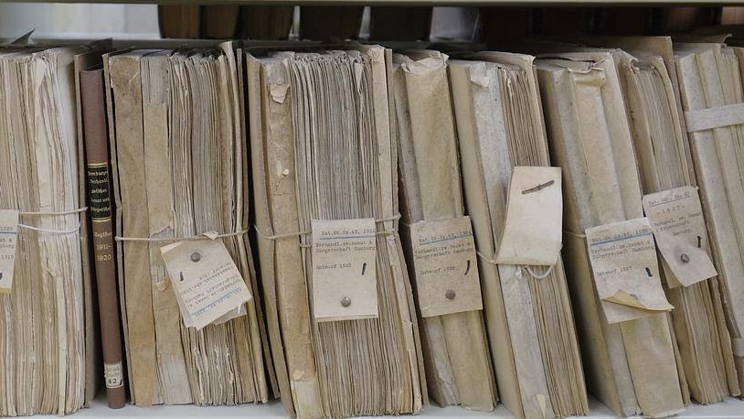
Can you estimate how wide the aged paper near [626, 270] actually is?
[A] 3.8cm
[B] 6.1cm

[B]

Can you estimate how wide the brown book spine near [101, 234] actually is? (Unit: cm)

1.8cm.

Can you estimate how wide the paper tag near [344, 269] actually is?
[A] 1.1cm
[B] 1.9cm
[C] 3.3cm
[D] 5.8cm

[D]

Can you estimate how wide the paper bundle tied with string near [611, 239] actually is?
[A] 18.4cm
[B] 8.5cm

[B]

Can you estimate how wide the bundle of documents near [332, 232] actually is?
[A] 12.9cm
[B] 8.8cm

[A]

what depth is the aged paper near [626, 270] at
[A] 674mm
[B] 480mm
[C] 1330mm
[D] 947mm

[D]

